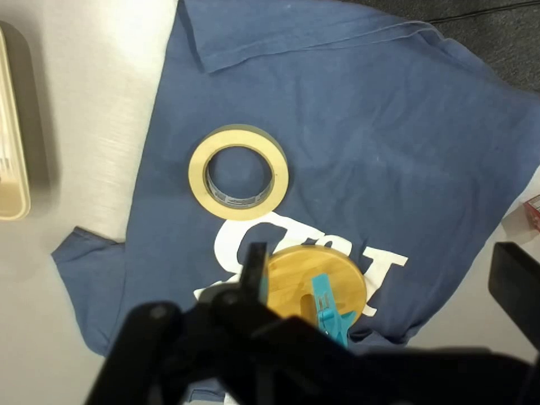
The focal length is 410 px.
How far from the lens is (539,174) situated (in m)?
0.481

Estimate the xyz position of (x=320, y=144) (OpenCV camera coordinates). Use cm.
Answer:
(5.9, -6.7, 47.6)

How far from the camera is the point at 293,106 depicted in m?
0.464

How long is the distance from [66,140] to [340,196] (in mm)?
335

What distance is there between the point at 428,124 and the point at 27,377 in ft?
2.291

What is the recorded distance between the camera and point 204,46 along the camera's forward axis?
431 millimetres

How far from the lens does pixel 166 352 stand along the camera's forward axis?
0.321ft

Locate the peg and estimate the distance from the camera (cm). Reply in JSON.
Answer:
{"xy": [332, 315], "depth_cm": 48.5}

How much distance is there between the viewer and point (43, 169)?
0.525 metres

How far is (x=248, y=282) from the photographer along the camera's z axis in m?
0.128

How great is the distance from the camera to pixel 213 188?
498 millimetres

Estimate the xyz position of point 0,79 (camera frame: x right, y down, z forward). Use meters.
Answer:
(-0.262, -0.120, 0.423)

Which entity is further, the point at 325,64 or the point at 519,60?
the point at 519,60

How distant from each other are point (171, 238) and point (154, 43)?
0.772 feet

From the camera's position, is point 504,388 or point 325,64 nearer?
point 504,388

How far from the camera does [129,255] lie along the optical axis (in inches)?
21.92

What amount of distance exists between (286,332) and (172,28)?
42.3 centimetres

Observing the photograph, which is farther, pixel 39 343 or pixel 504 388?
pixel 39 343
